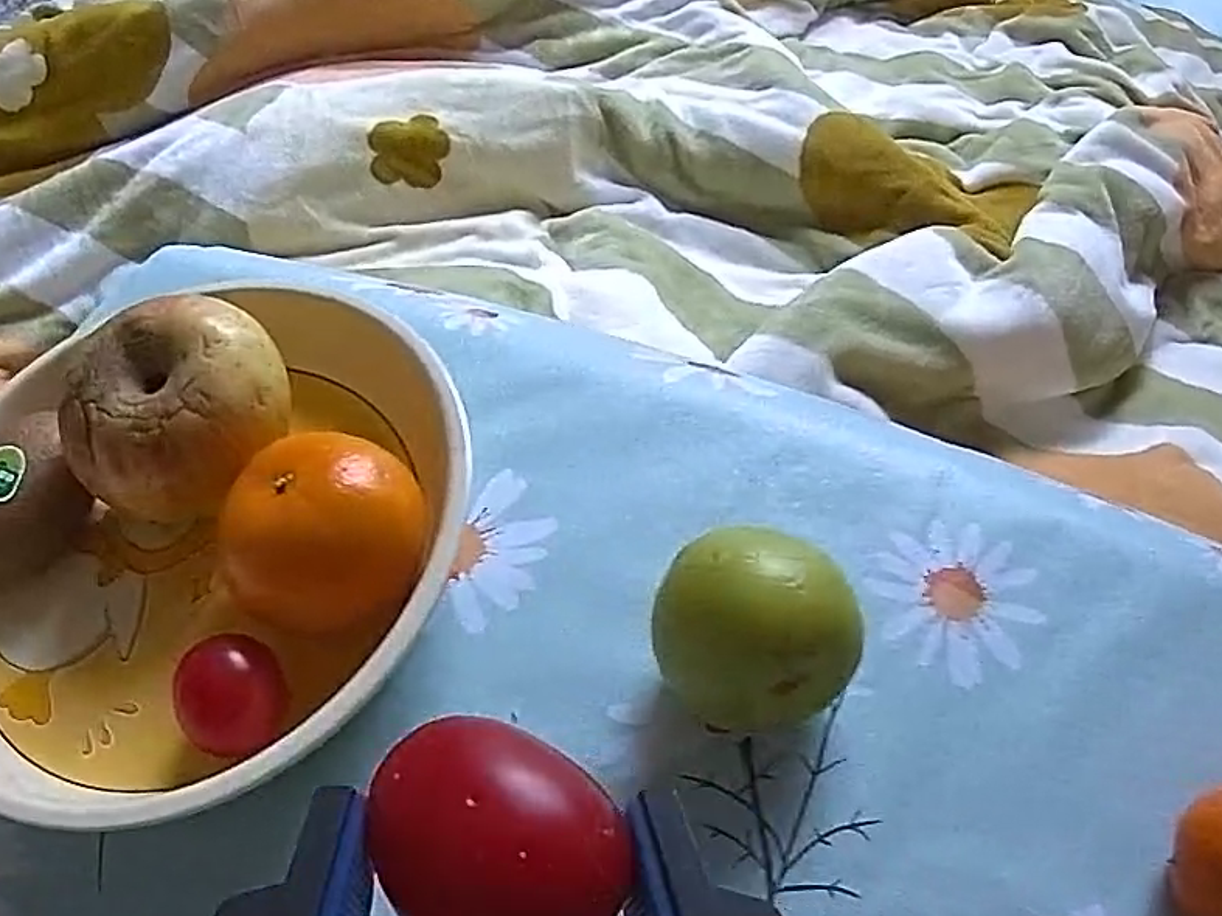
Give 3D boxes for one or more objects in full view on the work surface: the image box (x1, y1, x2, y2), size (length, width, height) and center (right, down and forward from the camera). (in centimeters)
green apple: [651, 526, 863, 734], [4.9, 3.8, 4.9], [3.6, 4.8, 23.3] cm

